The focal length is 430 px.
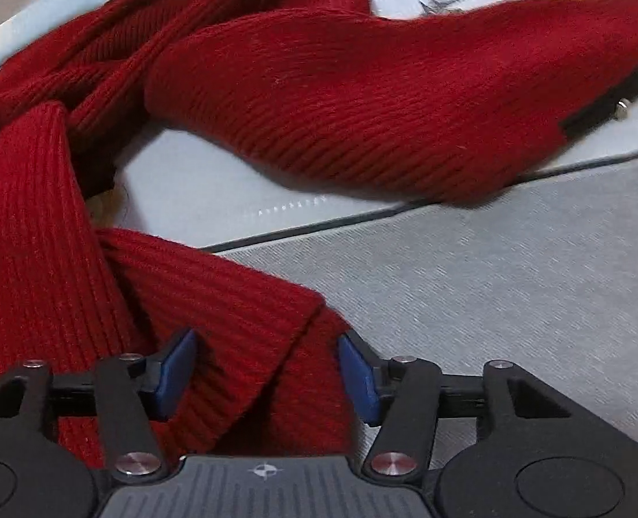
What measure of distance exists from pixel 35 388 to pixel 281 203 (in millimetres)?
148

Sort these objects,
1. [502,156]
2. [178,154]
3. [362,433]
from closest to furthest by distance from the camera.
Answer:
[362,433] → [502,156] → [178,154]

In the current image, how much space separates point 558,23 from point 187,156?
0.23 m

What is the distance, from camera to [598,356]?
137mm

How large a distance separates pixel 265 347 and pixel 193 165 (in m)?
0.14

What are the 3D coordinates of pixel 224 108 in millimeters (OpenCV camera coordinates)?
(-46, -76, 205)

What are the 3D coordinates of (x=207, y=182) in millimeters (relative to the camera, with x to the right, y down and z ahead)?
(-59, -41, 223)

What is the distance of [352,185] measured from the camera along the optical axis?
188 millimetres

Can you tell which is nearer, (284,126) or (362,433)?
(362,433)

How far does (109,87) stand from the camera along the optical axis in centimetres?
22.7

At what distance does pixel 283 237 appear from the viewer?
0.20 m

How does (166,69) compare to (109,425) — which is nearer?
(109,425)

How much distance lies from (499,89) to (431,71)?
0.04m

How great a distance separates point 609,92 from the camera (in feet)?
0.56

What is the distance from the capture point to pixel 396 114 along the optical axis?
179 mm

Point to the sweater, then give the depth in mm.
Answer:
(328, 79), 196 mm

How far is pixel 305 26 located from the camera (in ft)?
0.67

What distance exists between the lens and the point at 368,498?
5.3 cm
